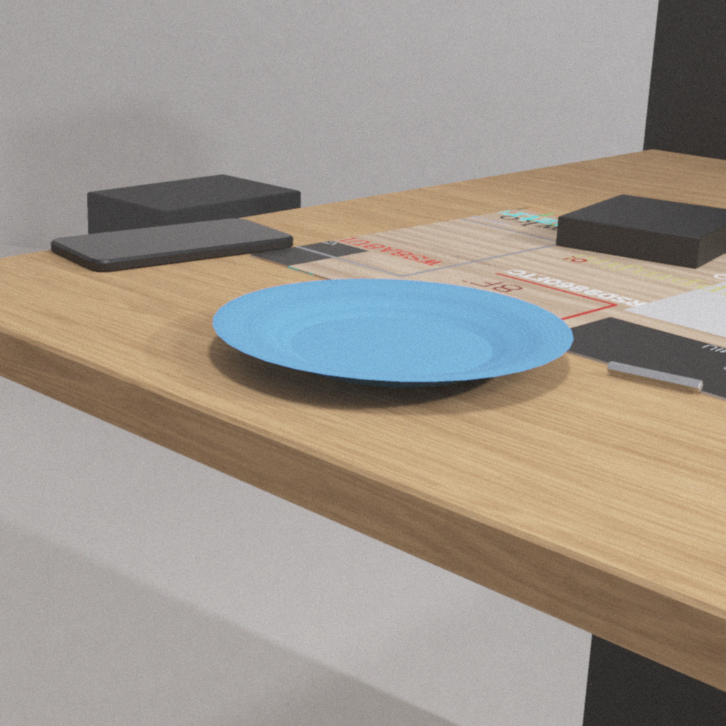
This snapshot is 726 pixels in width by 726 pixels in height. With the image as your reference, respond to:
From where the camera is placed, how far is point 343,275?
2.683 feet

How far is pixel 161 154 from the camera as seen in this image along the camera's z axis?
4.17 meters

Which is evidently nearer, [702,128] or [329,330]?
[329,330]

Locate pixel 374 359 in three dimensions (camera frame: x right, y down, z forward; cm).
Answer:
(0.6, -0.2, 64.3)

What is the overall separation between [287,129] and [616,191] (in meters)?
2.99

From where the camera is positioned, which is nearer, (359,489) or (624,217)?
(359,489)

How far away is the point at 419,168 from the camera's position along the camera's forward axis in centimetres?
398.7

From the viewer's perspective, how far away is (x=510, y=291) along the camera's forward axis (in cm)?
79.6

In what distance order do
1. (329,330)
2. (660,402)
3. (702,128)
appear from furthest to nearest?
(702,128) → (329,330) → (660,402)

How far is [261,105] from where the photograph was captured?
4.04m

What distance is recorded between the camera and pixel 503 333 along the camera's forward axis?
68.1 cm

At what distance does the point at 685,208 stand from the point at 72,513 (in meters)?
1.68

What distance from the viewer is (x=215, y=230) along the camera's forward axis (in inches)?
35.29

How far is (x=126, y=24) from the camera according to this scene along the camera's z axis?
4066 mm

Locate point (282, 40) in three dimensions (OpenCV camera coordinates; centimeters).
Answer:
(-24.6, -98.9, 396.7)

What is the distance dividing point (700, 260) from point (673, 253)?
0.062 ft

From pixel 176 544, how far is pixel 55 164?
2303mm
